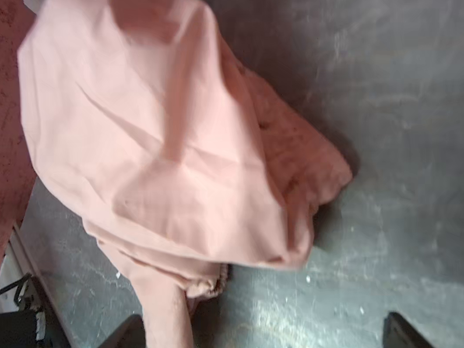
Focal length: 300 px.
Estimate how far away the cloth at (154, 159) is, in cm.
18.3
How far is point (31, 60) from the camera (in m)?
0.20
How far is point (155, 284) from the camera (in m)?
0.22
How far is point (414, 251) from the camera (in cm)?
16.5
